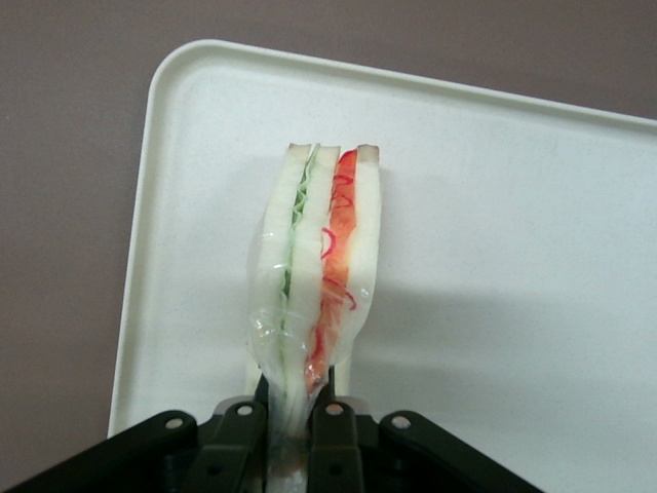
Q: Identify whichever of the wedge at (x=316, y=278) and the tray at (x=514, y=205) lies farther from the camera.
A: The tray is farther.
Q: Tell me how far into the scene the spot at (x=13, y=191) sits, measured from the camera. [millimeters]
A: 228 millimeters.
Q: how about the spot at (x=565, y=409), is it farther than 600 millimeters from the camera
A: No.
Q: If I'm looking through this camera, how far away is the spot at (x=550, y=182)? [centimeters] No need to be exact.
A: Depth: 23 centimeters.
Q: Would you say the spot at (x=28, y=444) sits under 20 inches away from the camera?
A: Yes.
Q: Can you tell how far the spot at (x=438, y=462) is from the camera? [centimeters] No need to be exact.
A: It's roughly 9 centimeters from the lens.
